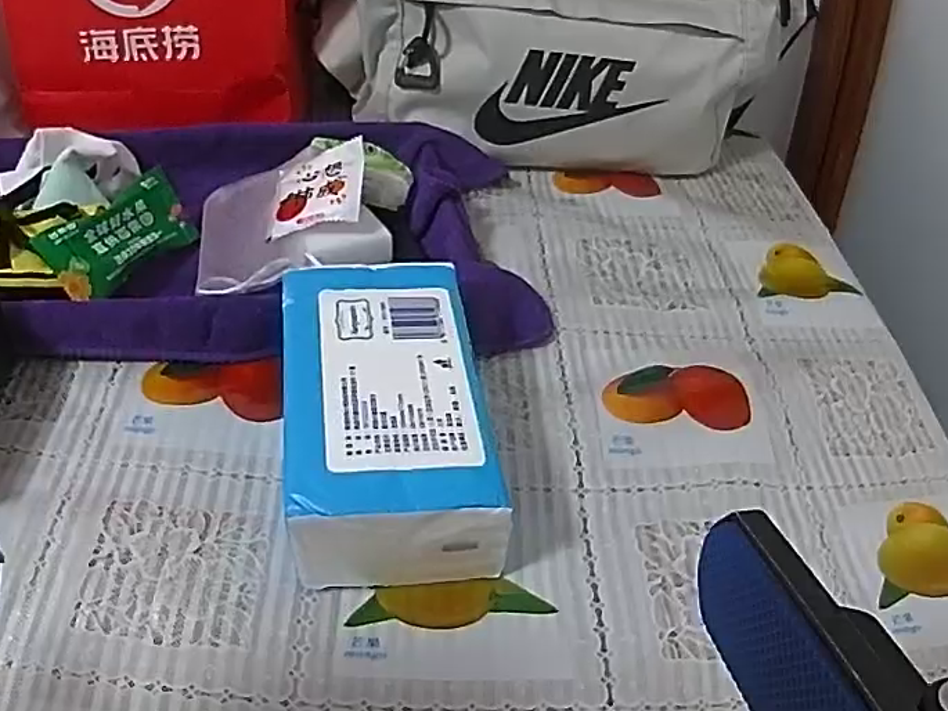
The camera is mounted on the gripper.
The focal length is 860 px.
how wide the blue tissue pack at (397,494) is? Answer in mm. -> 84 millimeters
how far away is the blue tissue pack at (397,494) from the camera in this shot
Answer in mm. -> 323 millimeters
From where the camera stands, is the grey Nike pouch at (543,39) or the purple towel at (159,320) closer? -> the purple towel
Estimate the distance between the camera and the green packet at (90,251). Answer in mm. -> 478 millimeters
